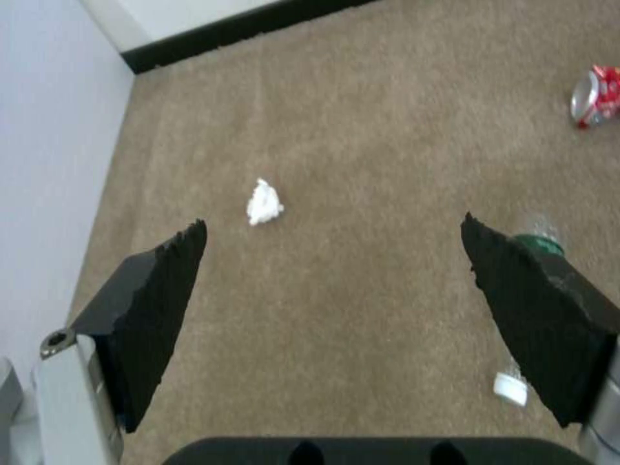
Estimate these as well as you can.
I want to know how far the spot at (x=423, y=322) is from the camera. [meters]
About 0.450 meters.
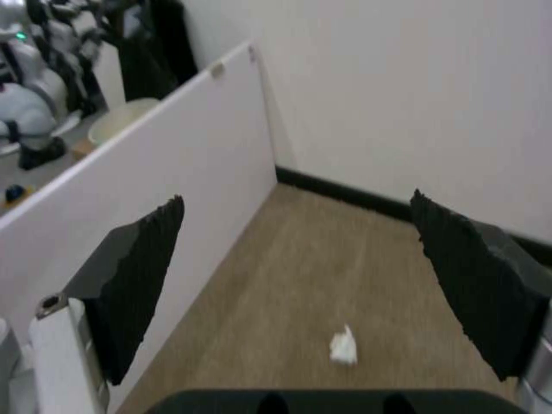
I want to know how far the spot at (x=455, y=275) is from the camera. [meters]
About 0.098 meters.
